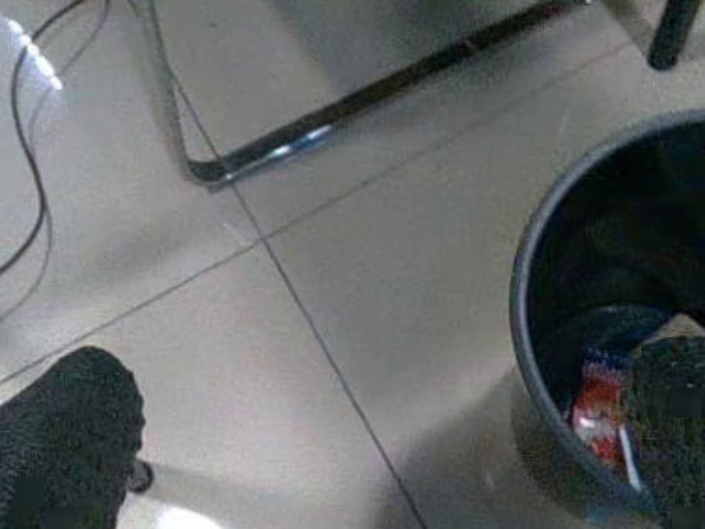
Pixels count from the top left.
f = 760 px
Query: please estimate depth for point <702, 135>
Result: 48.7 centimeters
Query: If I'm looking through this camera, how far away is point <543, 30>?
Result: 85.5 centimeters
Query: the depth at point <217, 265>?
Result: 78.5 centimeters
